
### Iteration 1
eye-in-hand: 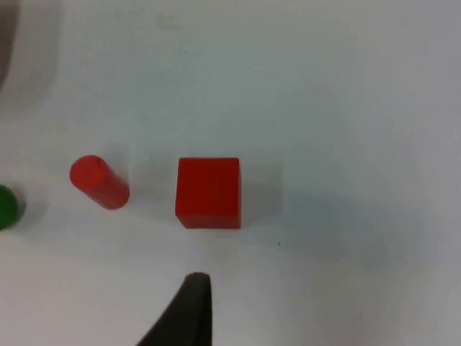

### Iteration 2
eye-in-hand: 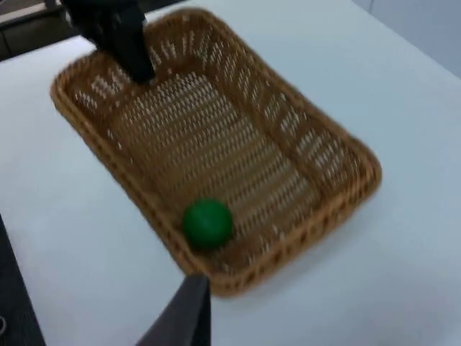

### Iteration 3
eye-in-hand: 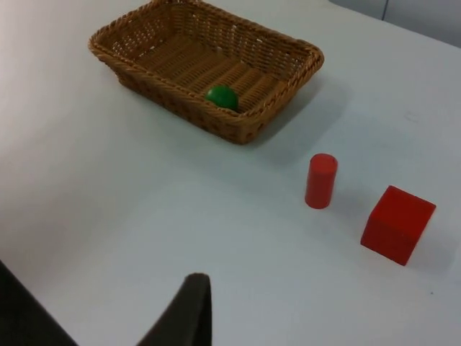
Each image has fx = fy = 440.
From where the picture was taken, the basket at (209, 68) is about 0.657 m away.
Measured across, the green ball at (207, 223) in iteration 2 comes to 0.054 m.
